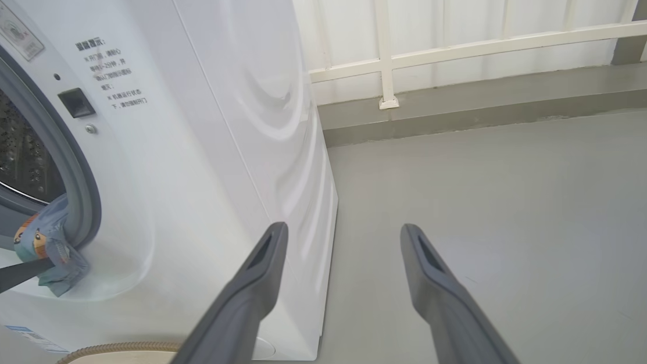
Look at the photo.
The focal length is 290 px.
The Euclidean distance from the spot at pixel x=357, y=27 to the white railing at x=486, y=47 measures 40.5cm.
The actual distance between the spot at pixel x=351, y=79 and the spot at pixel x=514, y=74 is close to 58.6cm.
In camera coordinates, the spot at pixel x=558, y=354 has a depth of 38.1cm.
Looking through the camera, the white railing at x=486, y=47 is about 85.7cm away.
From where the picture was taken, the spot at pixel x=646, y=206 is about 53.8cm away.
